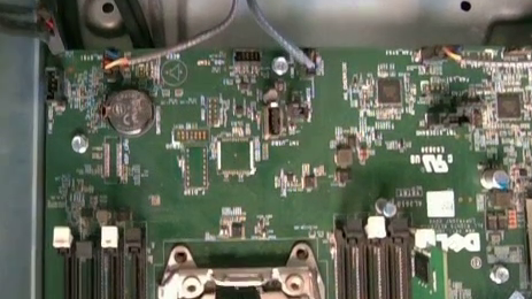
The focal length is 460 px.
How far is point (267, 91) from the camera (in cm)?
21.4
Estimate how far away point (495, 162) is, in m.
0.215
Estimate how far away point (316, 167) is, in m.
0.214
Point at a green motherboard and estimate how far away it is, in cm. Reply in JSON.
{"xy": [396, 162], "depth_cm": 21.4}
